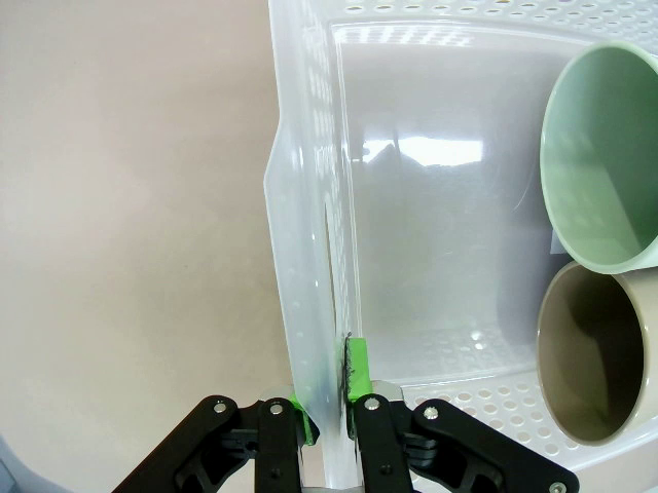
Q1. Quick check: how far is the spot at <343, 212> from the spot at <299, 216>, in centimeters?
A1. Roughly 8.3 cm.

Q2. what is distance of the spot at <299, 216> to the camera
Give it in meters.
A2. Roughly 0.094 m.

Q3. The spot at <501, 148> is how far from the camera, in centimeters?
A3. Roughly 15.6 cm.

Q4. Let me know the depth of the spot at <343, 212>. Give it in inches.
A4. Roughly 6.9 in.

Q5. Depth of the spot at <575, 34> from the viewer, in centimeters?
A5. Roughly 13.0 cm.

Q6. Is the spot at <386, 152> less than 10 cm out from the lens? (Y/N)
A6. N.

